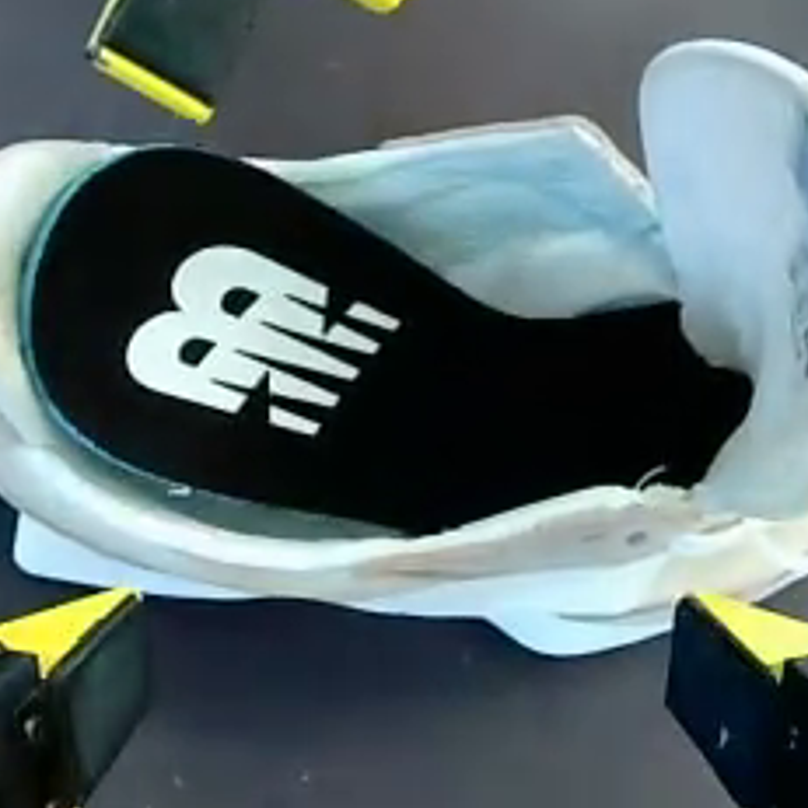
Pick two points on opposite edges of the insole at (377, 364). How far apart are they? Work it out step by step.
Physical size ~ 5.5 cm
Endpoints: (328, 517), (412, 261)
Apparent size = sqrt((412 - 328)**2 + (517 - 261)**2) = 269 px
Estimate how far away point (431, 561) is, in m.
0.117
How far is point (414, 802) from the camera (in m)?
0.184
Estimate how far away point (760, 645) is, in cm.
8.5
